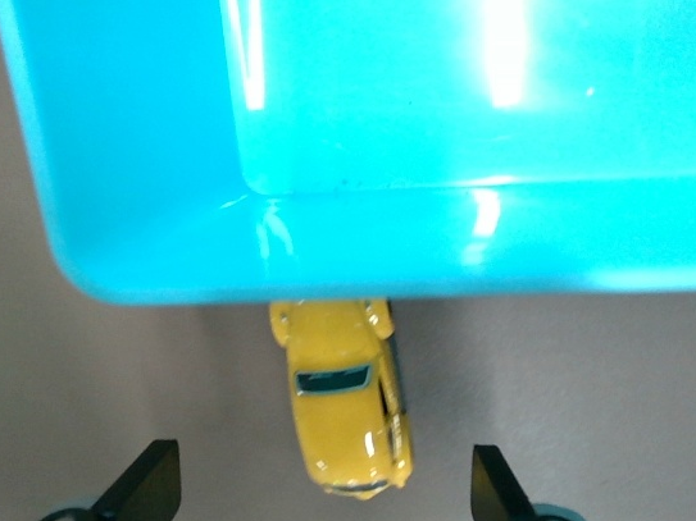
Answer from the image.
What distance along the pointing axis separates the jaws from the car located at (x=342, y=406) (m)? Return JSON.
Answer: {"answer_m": 0.026}
